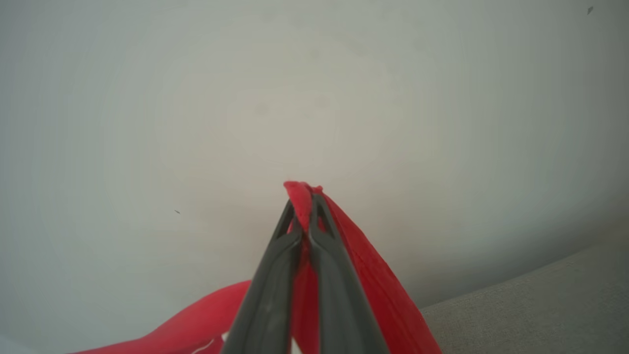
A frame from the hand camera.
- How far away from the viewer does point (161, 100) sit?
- Approximately 10.9 inches.
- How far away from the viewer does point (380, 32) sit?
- Approximately 9.5 inches.
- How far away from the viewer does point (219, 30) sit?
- Approximately 9.7 inches.
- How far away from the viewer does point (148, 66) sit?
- Approximately 10.3 inches.
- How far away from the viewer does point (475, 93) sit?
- Approximately 10.5 inches.
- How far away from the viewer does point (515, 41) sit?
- Approximately 9.3 inches.
